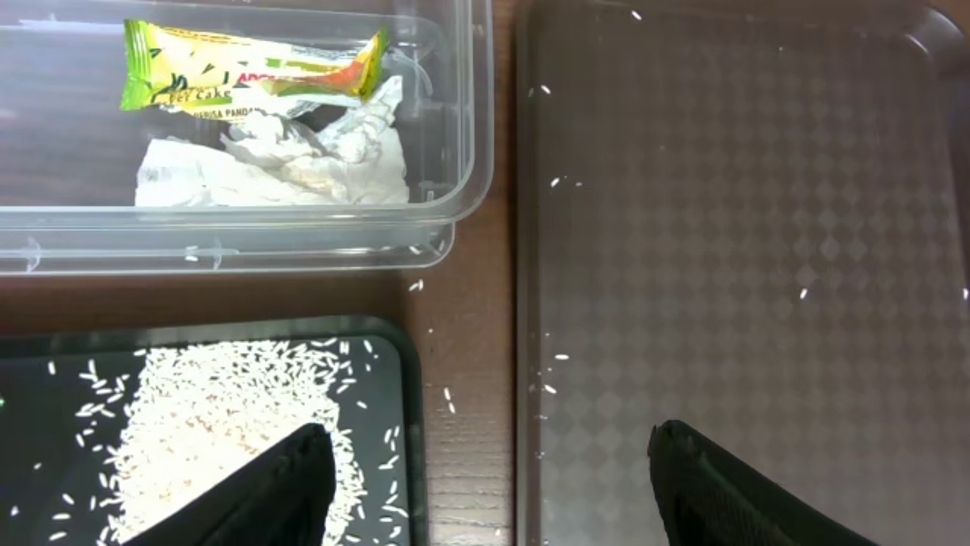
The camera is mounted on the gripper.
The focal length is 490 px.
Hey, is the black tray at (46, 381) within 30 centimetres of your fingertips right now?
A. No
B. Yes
B
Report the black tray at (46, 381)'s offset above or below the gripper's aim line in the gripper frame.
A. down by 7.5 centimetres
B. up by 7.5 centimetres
A
